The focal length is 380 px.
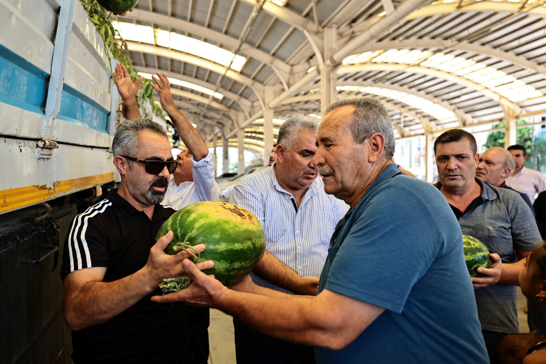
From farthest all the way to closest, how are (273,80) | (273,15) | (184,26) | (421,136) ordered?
(421,136)
(273,80)
(184,26)
(273,15)

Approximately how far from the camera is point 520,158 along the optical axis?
689 cm

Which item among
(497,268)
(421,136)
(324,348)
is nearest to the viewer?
(324,348)

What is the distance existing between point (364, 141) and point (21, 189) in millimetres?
1507

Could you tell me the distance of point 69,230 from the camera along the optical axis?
70.4 inches

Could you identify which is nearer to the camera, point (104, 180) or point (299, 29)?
point (104, 180)

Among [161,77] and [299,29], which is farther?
[299,29]

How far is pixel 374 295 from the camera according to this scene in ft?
4.15

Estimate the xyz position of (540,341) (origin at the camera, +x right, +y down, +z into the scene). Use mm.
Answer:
(1436, 858, 2071)

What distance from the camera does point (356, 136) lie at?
1.67 meters

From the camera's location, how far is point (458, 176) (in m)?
2.83

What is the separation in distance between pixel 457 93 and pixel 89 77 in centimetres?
2433

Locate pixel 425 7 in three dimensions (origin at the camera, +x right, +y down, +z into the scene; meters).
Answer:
(4.87, -5.59, 12.41)

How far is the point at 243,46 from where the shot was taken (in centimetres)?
1589

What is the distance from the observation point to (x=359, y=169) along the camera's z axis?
1.69 metres

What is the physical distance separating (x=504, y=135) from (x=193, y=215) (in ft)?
99.5

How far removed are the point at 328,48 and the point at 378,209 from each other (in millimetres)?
12850

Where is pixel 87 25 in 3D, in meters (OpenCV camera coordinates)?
(-1.26, -1.06, 2.60)

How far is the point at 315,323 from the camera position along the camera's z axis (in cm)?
129

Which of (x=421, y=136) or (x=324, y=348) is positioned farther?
(x=421, y=136)

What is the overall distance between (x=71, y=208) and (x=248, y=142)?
50968 millimetres

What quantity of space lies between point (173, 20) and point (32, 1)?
567 inches

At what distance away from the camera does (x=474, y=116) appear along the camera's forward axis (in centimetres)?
2588
